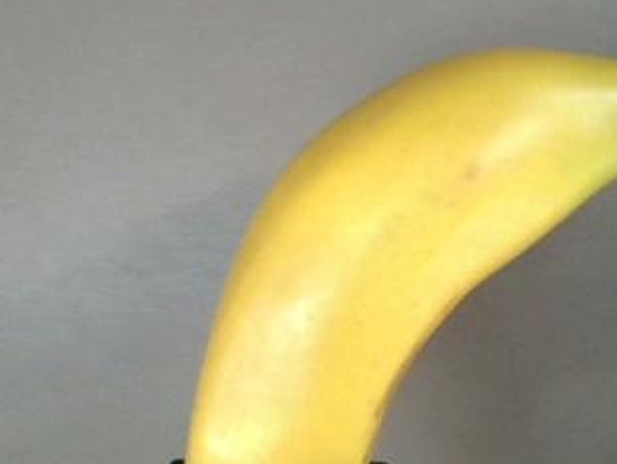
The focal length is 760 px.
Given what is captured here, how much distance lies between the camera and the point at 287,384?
120mm

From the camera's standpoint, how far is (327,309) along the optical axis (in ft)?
0.391

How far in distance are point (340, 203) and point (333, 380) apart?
0.092 ft

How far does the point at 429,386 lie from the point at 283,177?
14.7cm

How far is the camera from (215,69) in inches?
10.07

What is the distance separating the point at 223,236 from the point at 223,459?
0.462 feet

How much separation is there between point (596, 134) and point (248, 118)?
0.506ft

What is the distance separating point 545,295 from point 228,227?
0.354 feet

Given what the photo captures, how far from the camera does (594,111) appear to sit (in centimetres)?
11.7

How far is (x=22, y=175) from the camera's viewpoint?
267 millimetres

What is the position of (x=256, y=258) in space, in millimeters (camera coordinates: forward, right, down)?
(126, -9, 4)

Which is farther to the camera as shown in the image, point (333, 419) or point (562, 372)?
point (562, 372)

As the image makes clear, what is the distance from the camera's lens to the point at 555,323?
0.250 m

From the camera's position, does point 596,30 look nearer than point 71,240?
Yes

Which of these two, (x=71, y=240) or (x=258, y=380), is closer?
(x=258, y=380)

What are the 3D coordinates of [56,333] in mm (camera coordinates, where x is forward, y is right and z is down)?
(270, -89, 36)

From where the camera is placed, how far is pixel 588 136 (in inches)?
4.62

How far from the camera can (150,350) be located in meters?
0.266

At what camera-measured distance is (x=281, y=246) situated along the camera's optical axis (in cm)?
12.3

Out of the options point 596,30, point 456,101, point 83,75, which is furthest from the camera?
point 83,75

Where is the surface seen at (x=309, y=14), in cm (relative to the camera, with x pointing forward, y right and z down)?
(25.1, 0.0, -7.1)

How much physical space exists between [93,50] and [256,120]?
0.061 meters

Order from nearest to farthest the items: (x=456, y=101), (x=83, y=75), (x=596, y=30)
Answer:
1. (x=456, y=101)
2. (x=596, y=30)
3. (x=83, y=75)
